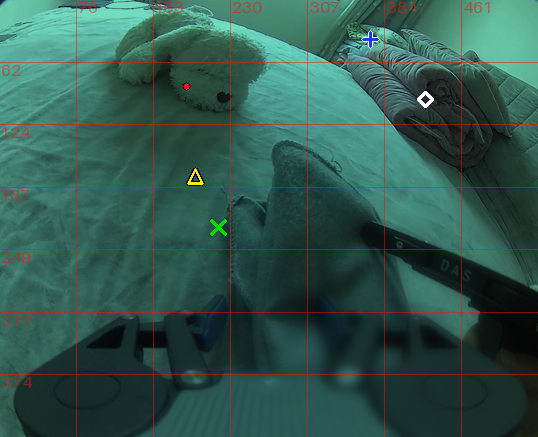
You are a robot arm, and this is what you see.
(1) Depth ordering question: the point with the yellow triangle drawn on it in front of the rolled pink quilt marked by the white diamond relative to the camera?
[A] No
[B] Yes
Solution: B
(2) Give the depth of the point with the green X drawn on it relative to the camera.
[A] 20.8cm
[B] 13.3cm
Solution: A
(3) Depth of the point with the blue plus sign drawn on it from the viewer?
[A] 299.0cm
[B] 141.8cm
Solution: B
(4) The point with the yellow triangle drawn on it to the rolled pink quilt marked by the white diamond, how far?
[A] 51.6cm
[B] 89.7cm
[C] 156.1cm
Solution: B
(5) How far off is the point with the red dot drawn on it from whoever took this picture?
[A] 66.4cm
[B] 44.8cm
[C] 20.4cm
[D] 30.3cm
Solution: D
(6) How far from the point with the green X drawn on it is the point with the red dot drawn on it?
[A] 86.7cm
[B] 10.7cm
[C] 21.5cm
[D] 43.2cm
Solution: C
